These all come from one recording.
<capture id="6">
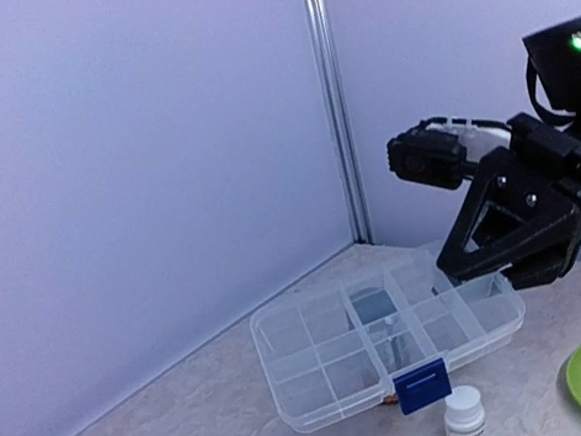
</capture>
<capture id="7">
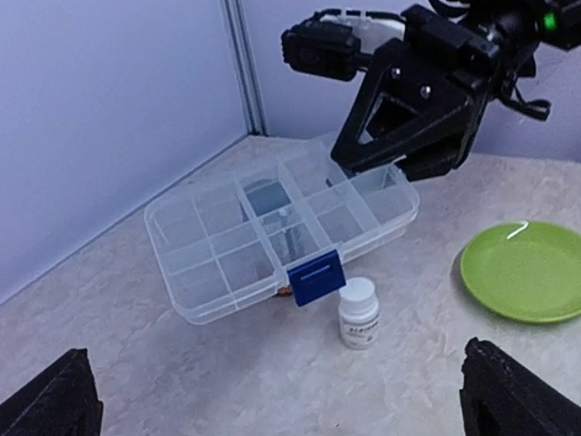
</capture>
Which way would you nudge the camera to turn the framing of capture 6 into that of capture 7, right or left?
right
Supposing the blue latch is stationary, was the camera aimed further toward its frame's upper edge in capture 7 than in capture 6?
no
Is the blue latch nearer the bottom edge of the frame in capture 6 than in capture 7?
yes
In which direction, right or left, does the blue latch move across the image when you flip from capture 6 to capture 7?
left
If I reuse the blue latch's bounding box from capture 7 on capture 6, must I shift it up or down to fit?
down
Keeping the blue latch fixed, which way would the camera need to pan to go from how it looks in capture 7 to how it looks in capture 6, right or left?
left
